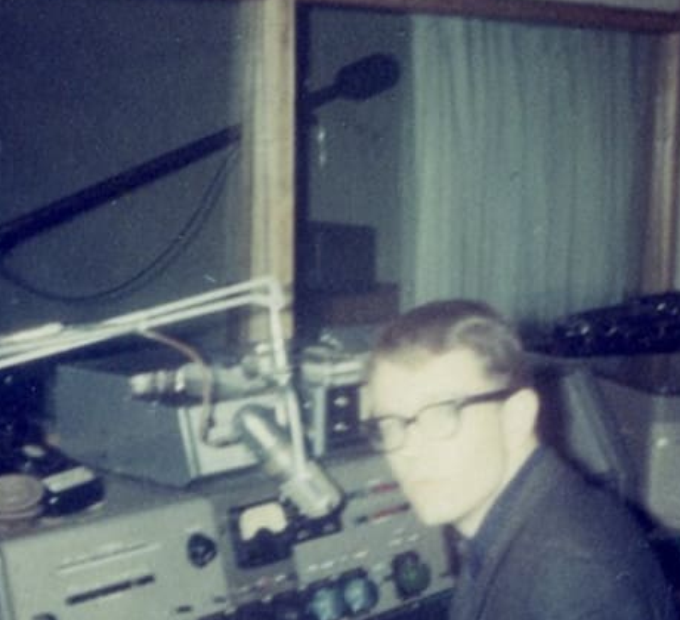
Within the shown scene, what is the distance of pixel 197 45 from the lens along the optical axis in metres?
4.68

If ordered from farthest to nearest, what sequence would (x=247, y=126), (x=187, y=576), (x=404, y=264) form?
(x=404, y=264) → (x=247, y=126) → (x=187, y=576)

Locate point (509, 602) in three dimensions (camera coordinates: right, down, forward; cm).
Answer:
(20, 35, 159)

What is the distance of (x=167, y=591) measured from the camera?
1.88 metres

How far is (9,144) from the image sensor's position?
5239 mm

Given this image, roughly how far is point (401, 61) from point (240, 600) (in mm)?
2953

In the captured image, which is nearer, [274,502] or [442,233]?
[274,502]

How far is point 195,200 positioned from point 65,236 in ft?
2.26

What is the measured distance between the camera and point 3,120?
207 inches

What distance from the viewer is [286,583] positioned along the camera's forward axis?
80.4 inches

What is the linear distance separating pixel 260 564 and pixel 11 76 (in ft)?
11.9

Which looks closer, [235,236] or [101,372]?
[101,372]

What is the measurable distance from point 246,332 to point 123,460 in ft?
2.66

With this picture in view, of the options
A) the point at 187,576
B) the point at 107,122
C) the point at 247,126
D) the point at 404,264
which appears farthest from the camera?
the point at 107,122

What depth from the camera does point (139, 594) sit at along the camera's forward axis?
1843 mm

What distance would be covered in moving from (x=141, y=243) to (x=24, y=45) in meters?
0.99

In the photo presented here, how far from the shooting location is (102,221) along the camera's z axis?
16.2 ft

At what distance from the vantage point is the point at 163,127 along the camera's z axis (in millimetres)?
4754

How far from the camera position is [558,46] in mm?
3622

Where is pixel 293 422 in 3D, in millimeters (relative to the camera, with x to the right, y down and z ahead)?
(-64, 154, 1832)

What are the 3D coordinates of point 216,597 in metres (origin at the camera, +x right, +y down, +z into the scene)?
(-0.18, 0.42, 1.94)

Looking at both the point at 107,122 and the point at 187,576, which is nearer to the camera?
the point at 187,576

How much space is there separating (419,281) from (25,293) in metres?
2.38
